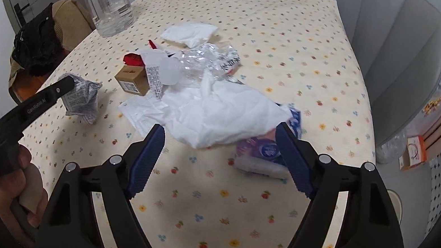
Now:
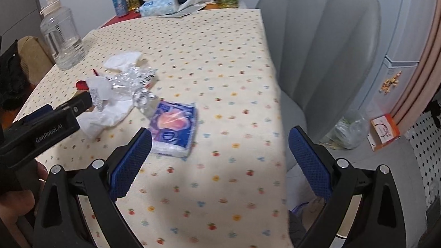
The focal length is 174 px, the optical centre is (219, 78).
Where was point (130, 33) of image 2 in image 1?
[190, 3]
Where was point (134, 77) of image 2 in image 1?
[213, 59]
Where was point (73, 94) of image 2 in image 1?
[116, 67]
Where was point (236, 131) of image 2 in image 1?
[341, 147]
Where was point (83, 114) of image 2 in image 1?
[129, 98]
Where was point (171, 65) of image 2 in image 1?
[253, 47]
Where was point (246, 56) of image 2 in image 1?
[337, 52]
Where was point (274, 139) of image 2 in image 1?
[372, 159]
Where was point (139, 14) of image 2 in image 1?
out of view
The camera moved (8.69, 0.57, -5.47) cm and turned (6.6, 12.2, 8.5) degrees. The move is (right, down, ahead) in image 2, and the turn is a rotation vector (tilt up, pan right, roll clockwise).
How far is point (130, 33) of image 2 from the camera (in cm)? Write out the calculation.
In image 1: (190, 3)
Lens distortion: too large to triangulate
Depth by eye ≈ 49.9 cm
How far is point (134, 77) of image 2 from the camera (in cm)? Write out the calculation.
In image 1: (213, 59)
Lens distortion: too large to triangulate
Depth by eye ≈ 26.9 cm
